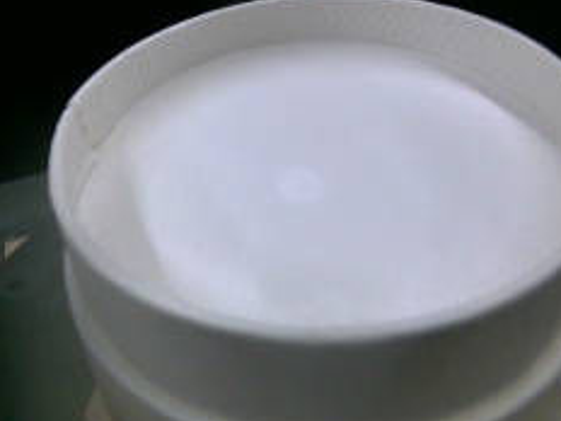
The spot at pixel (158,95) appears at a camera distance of 9 centimetres.
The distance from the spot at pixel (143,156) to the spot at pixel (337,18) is 5 centimetres.
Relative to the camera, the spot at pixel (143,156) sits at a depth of 8 centimetres.
